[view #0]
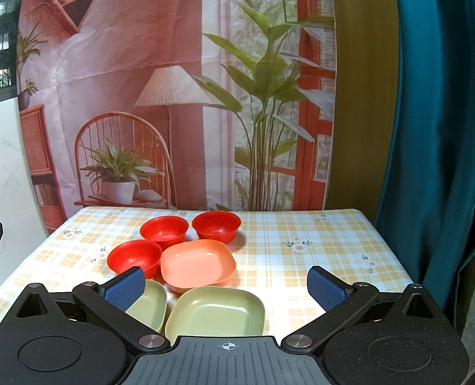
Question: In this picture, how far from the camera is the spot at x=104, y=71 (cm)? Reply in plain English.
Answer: Its depth is about 69.2 cm.

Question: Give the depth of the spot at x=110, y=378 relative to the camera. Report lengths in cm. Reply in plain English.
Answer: 3.6 cm, roughly.

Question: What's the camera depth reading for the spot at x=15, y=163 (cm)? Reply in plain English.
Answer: 87.5 cm.

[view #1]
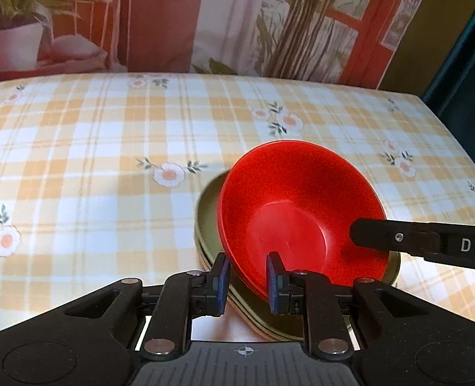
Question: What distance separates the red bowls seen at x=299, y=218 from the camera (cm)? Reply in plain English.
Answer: 22.0 cm.

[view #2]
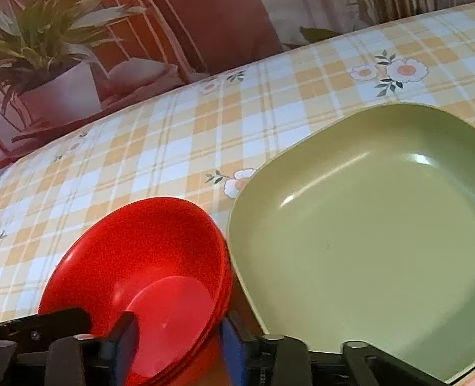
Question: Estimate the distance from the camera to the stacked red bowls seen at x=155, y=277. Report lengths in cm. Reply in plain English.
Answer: That's 21.1 cm.

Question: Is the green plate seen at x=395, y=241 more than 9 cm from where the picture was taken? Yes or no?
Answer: Yes.

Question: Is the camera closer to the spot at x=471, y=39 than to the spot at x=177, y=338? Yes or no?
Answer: No.

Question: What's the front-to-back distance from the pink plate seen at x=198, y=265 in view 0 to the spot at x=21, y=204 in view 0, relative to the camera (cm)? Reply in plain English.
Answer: 41.3 cm.

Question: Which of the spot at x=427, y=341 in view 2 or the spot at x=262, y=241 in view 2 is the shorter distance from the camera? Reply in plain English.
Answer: the spot at x=427, y=341 in view 2

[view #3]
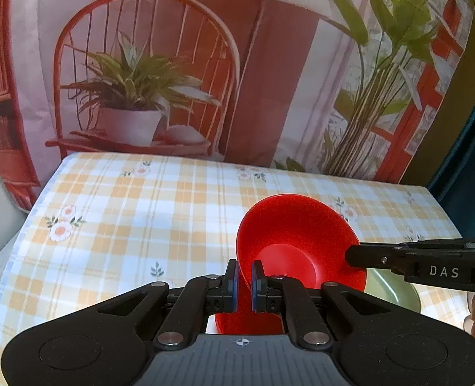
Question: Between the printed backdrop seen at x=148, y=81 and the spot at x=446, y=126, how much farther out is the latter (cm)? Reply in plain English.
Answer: The spot at x=446, y=126 sits 10.2 cm further back.

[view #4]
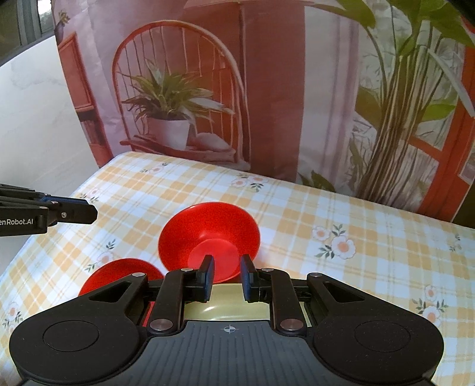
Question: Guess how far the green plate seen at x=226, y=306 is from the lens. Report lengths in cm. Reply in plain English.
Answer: Maybe 21.0 cm.

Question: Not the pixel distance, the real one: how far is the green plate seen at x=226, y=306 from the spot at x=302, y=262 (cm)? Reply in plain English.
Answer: Best guess: 12.1 cm.

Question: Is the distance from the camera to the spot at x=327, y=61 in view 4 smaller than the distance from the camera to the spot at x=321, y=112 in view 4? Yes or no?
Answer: Yes.

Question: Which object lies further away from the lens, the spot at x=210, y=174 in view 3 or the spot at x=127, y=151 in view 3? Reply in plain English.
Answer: I'd go with the spot at x=127, y=151 in view 3.

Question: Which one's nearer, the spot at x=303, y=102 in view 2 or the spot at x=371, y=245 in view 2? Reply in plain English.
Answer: Closer: the spot at x=371, y=245 in view 2

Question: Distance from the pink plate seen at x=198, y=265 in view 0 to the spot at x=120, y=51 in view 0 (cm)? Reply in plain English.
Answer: Best guess: 71.1 cm.

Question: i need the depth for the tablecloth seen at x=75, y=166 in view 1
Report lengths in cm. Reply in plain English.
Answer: 26.4 cm.

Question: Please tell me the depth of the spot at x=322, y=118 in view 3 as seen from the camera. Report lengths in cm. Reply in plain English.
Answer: I'd estimate 51.1 cm.

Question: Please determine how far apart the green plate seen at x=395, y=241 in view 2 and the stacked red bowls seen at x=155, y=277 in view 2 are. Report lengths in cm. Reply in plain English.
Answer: Roughly 13.7 cm in a straight line.

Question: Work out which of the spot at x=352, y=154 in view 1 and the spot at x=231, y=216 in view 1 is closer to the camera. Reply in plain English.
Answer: The spot at x=231, y=216 in view 1 is closer.

